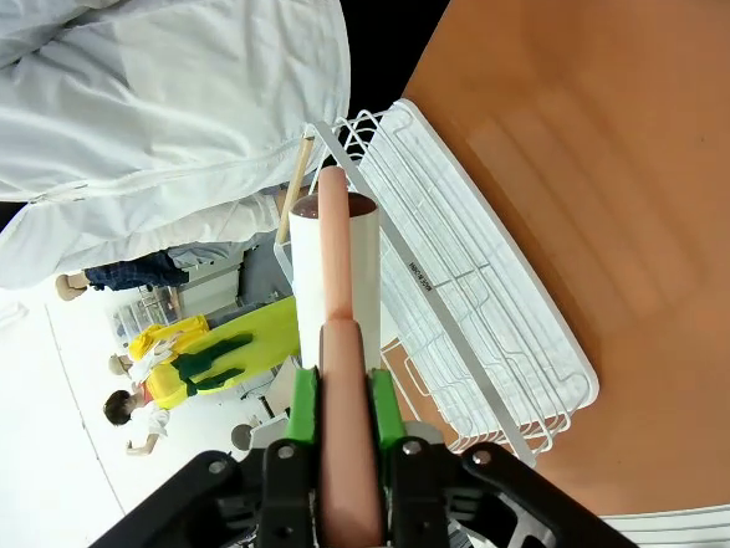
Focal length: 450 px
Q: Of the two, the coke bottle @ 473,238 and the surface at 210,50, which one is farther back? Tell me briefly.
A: I don't see the coke bottle anywhere in the frame.
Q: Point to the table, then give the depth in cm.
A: 607,136, 33 centimeters
